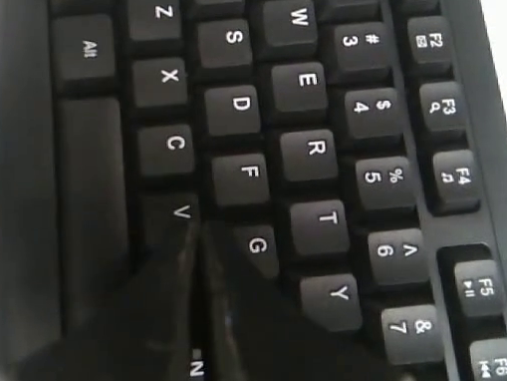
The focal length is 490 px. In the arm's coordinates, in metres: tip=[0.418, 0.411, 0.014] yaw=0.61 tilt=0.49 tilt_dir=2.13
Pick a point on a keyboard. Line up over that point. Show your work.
Keyboard: at (287, 84)
Spot straight below the gripper: (198, 281)
Gap right in the picture ≈ 0.024 m
Gap up in the picture ≈ 0.052 m
Picture right, in the arm's axes = (cos(yaw), sin(yaw)) = (cos(0.61), sin(0.61)) = (0.820, 0.573)
Picture up, in the arm's axes = (-sin(yaw), cos(yaw)) = (-0.573, 0.820)
Move = gap right × picture right + gap up × picture up = 0.024 × (0.820, 0.573) + 0.052 × (-0.573, 0.820) = (-0.010, 0.056) m
New position = tip + move = (0.418, 0.411) + (-0.010, 0.056) = (0.408, 0.467) m
Distance to move = √((-0.010)² + 0.056²) = 0.057 m
Already lined up (within 0.02 m)? 0.057 ≥ 0.02, so no
